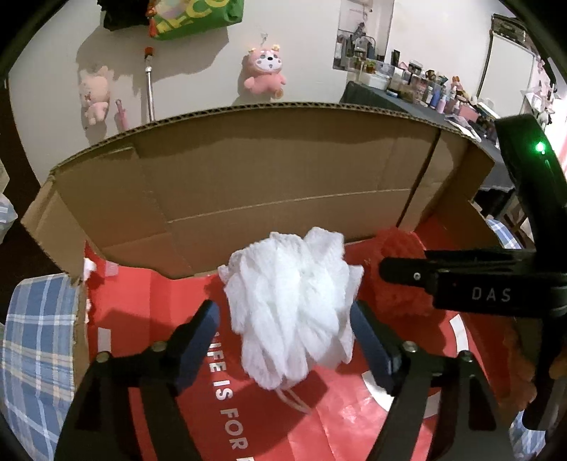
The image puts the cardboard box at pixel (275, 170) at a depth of 125 millimetres.
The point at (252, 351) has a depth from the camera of 96 millimetres.
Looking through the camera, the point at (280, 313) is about 102 millimetres away.
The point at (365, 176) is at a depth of 147 millimetres.
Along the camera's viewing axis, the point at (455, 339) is 155 millimetres out.
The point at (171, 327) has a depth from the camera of 152 millimetres.
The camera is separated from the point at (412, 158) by 143 millimetres.
